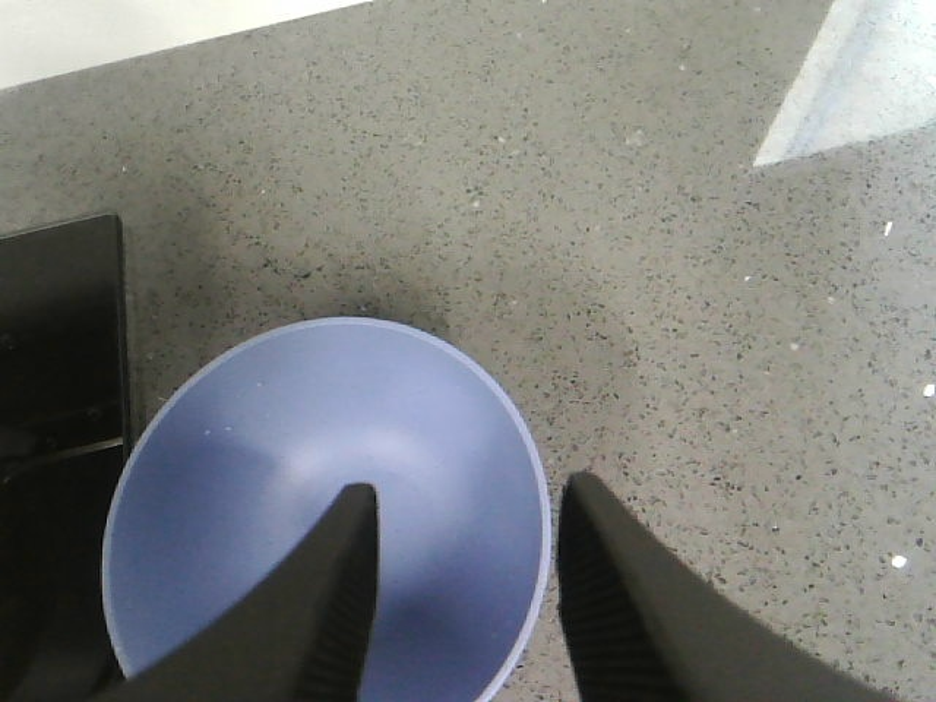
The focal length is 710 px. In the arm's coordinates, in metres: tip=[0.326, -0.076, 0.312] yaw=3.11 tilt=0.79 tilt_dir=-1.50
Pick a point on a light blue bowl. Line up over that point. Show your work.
Light blue bowl: at (319, 405)
Where the gripper would land: (521, 595)
Gap right in the picture: about -0.083 m
Gap up in the picture: about 0.081 m
Picture right, in the arm's axes = (cos(yaw), sin(yaw)) = (cos(3.11), sin(3.11)) = (-1.000, 0.032)
Picture up, in the arm's axes = (-sin(yaw), cos(yaw)) = (-0.032, -1.000)
Move = gap right * picture right + gap up * picture up = -0.083 * (-1.000, 0.032) + 0.081 * (-0.032, -1.000) = (0.080, -0.084) m
Goal = tip + move = (0.326, -0.076) + (0.080, -0.084) = (0.406, -0.160) m
Length of the move = sqrt(0.080^2 + (-0.084)^2) = 0.116 m
Lined up already (within 0.02 m)? 0.116 >= 0.02, so no
